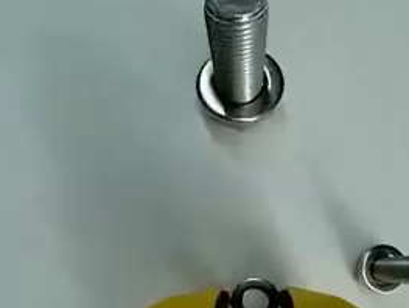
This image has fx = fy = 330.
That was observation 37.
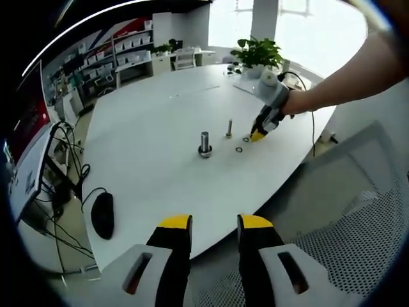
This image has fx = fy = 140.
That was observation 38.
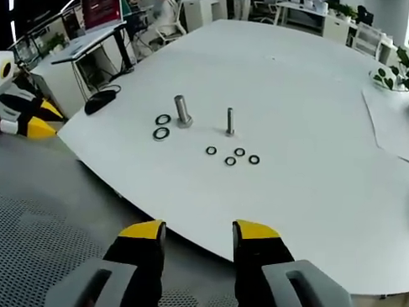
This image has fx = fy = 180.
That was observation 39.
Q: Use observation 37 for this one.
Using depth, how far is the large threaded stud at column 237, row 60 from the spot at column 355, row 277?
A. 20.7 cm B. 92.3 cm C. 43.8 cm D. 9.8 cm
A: D. 9.8 cm
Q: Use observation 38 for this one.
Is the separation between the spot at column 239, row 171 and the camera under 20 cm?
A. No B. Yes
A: A. No
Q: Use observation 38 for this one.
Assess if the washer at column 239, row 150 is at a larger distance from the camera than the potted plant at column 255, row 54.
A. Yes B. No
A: B. No
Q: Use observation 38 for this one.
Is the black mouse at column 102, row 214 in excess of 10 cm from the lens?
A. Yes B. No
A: A. Yes
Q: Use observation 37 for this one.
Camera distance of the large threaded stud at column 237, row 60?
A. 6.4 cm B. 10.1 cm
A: B. 10.1 cm
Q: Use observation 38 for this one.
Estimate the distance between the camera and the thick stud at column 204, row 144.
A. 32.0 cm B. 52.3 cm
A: A. 32.0 cm
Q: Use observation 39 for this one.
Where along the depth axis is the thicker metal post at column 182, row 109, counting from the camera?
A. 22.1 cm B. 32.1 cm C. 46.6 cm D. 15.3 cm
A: B. 32.1 cm
